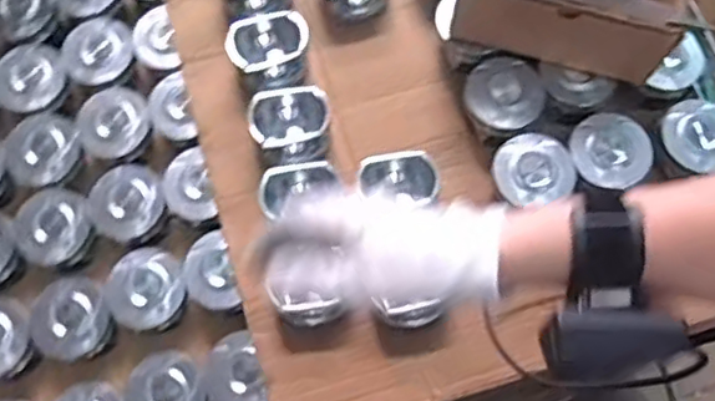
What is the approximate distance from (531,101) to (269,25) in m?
0.269

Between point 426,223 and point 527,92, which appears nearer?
point 426,223

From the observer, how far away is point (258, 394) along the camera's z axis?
2.201ft

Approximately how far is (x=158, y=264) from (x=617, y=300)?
1.522ft

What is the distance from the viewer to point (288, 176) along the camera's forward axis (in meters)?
0.697

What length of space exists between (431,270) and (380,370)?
1.022 ft

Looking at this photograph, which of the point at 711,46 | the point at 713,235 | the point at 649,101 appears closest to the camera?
the point at 713,235

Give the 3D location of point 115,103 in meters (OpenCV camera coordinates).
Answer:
(-0.248, -0.099, 0.763)

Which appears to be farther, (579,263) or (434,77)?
(434,77)

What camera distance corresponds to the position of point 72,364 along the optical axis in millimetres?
726

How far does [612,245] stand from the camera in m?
0.379

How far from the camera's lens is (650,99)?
736mm

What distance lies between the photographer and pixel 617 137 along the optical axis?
2.289ft

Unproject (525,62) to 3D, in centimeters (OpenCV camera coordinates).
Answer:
(16.2, -13.3, 72.1)

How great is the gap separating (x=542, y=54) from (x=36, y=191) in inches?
20.66

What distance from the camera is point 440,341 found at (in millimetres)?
673

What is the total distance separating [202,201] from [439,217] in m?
0.369

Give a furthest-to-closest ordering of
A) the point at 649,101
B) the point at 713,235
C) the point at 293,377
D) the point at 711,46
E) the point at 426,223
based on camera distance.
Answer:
the point at 711,46
the point at 649,101
the point at 293,377
the point at 426,223
the point at 713,235

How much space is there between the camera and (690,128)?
0.689 meters

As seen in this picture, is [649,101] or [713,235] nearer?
[713,235]

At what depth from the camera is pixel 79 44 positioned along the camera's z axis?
2.571 ft

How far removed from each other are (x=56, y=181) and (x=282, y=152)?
23.7cm

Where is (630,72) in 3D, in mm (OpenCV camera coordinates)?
(258, -121, 703)
